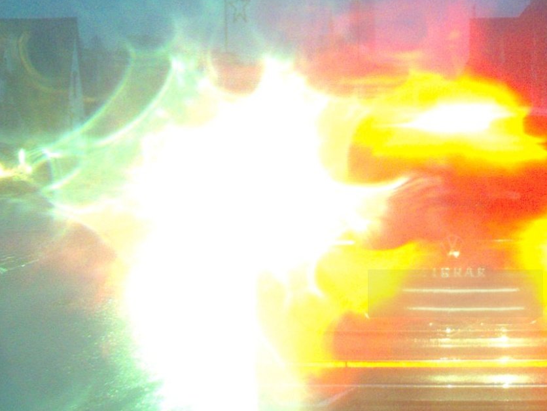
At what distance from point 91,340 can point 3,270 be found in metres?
6.89

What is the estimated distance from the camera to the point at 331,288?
29.8 feet

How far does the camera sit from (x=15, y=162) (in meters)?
61.8

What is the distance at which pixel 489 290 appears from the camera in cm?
904

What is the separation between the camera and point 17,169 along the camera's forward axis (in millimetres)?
61907

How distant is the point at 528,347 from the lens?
29.5 feet

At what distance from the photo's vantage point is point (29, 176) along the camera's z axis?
61.9m

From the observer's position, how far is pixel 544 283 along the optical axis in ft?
29.5

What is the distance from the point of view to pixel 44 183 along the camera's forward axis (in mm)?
62156

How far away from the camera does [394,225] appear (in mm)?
9043

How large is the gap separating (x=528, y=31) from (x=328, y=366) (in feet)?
5.12

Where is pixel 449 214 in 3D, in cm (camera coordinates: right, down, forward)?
(71, 3, 902)

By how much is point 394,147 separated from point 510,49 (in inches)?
24.9

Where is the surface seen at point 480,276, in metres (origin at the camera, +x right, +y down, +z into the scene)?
(0.84, 0.28, 9.06)

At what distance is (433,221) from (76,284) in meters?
13.6

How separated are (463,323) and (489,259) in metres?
0.28

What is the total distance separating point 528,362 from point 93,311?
10544mm

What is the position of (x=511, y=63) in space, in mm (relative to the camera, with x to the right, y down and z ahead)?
(960, -565, 9005)
